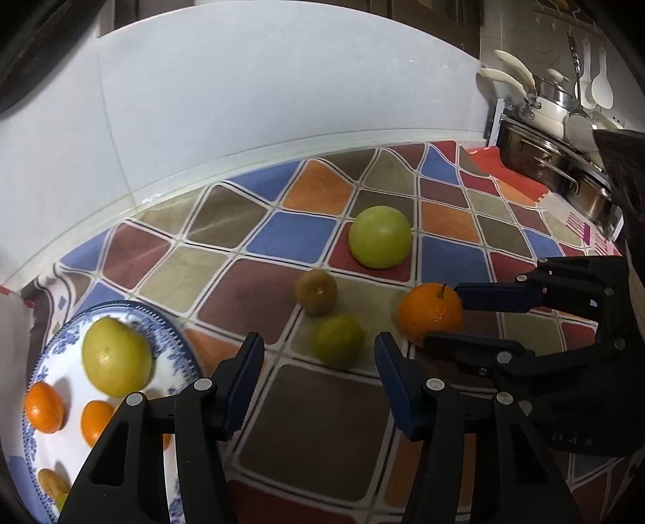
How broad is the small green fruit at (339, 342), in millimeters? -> Something like 30mm.
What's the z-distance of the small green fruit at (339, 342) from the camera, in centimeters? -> Roughly 12.8cm from the viewpoint.
